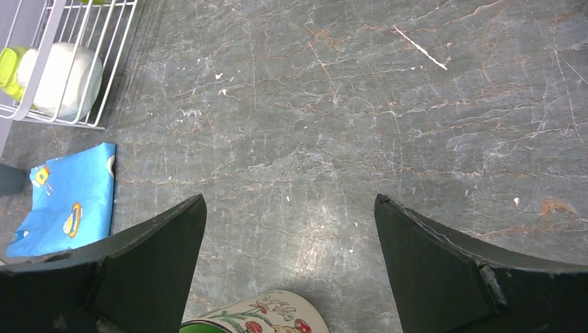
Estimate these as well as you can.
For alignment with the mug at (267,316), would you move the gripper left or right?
Left

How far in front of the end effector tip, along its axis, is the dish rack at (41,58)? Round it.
Roughly 0.24 m

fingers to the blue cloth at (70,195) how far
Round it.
Roughly 0.44 m

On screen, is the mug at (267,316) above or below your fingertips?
Below

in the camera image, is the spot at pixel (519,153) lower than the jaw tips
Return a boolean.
False

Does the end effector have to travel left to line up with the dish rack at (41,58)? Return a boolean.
True

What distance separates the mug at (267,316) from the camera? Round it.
Roughly 0.22 m

